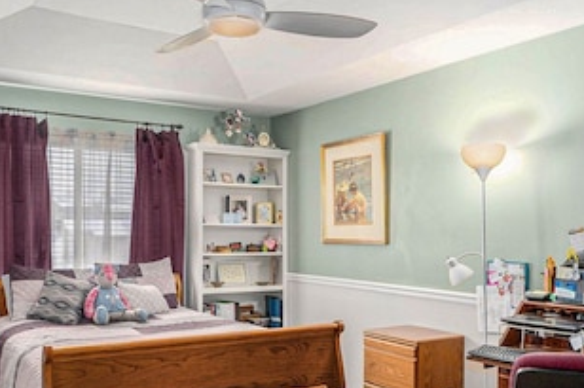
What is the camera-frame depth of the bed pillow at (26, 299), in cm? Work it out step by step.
Opposite edges: (24, 279), (24, 318)
True size across the view ≈ 28.7 cm
Size in pixels = 318 − 279 = 39 px
Focal length ≈ 620 px
Distance = focal length × true size ÷ size in pixels = 620 × 28.7 ÷ 39 = 456.3 cm
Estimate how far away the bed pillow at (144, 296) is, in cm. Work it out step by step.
Opposite edges: (119, 289), (168, 305)
True size across the view ≈ 40.8 cm
Size in pixels = √((168 − 119)² + (305 − 289)²) = 52 px
Distance = focal length × true size ÷ size in pixels = 620 × 40.8 ÷ 52 = 486.5 cm
